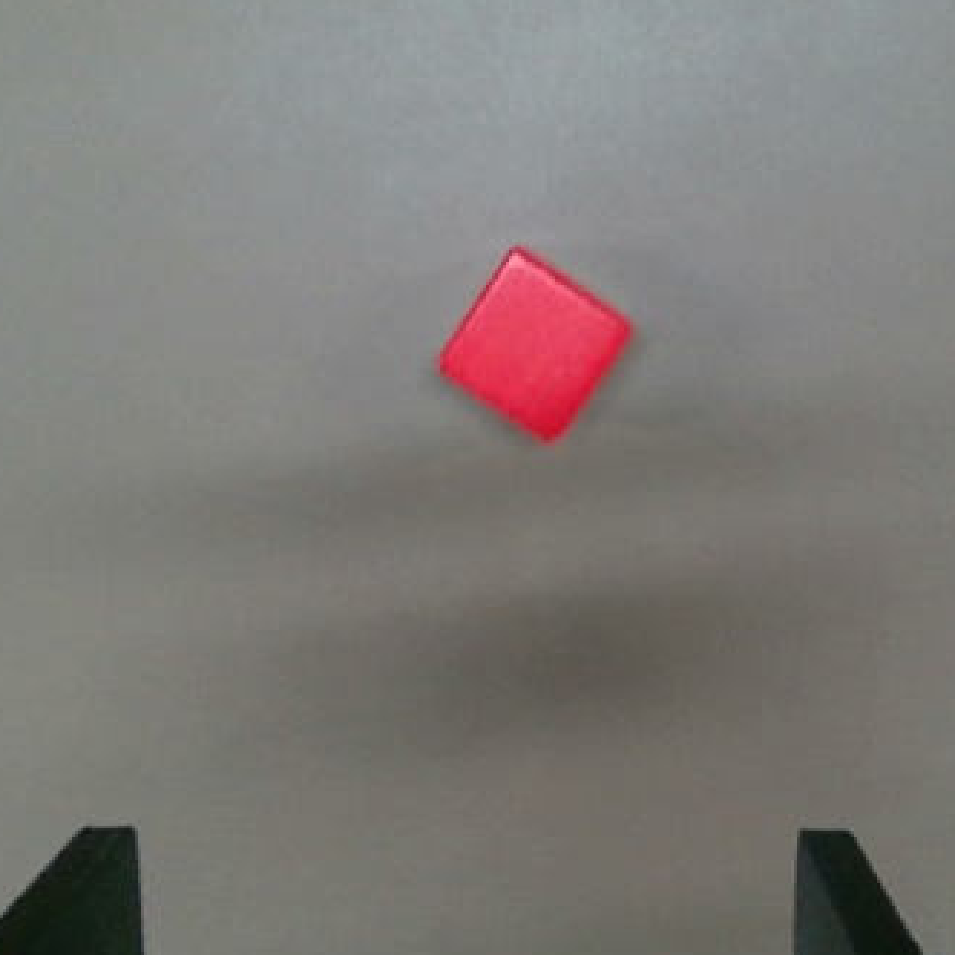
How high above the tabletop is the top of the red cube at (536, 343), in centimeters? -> 4.9 centimetres.
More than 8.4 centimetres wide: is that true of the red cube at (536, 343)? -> No.
